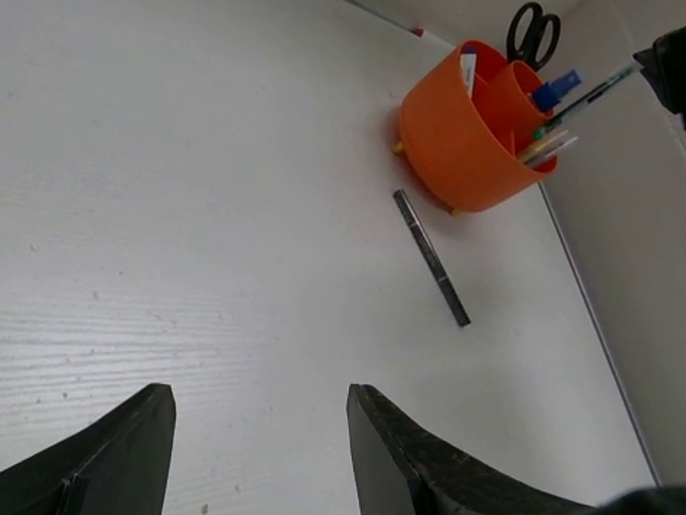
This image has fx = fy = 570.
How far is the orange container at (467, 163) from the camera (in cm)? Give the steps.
Physical span ≈ 13.5 cm
Opposite edges: (436, 69), (502, 200)
Span in the image = sqrt((502 - 436)^2 + (200 - 69)^2) = 147 px
Depth = focal length * physical span / span in the image = 570 * 13.5 / 147 = 52.3 cm
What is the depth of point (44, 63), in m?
0.357
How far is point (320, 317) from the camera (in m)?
0.417
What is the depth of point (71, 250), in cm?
32.2
